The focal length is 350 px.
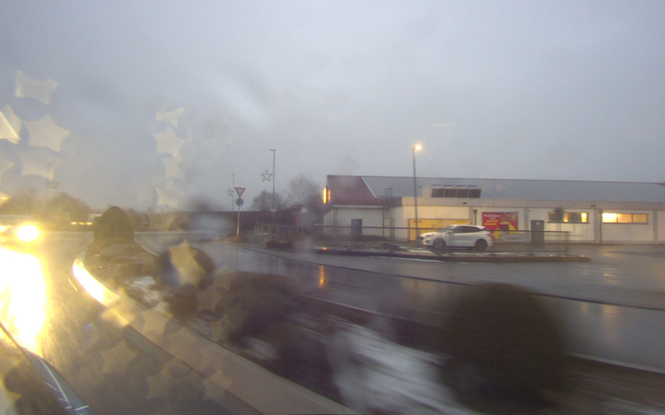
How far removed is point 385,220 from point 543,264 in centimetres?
2356

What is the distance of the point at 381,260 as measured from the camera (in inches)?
528

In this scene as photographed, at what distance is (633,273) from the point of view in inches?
418

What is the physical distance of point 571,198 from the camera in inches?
1268

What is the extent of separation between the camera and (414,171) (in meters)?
21.7

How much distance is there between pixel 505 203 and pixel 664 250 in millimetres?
16227

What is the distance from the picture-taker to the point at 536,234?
46.7ft

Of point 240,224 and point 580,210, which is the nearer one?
point 580,210

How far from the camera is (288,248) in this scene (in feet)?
54.8

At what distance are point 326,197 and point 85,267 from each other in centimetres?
3906

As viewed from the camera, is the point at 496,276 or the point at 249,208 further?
the point at 249,208

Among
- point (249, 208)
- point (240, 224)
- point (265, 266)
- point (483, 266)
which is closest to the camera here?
point (483, 266)

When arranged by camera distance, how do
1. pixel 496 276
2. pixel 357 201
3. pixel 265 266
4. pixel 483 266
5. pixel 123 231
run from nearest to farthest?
pixel 483 266
pixel 496 276
pixel 123 231
pixel 265 266
pixel 357 201

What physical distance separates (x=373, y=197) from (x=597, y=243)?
2165cm

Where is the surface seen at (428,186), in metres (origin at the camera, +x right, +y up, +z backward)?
(9.62, 1.85, -32.87)

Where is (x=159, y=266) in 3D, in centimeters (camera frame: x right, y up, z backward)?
(-463, -160, -950)

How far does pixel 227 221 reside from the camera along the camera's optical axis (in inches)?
2120

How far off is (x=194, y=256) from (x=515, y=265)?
12.8 meters

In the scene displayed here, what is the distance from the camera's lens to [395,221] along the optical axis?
34332 millimetres

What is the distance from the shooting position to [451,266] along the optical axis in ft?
40.1

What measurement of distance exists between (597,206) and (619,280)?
29.0 meters

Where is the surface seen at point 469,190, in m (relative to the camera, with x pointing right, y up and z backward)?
(13.56, 1.50, -32.98)

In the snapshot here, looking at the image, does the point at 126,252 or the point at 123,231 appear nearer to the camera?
the point at 126,252
